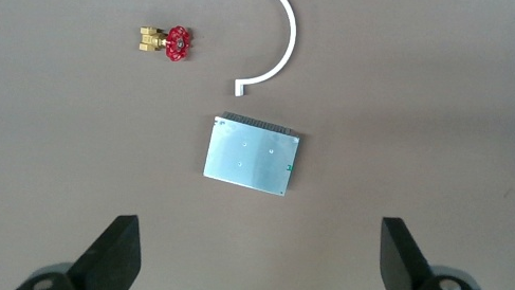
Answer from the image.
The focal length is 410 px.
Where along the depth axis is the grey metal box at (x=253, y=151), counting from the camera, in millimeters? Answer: 619
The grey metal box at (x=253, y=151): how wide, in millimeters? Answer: 128
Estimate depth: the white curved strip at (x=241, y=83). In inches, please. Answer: 24.2
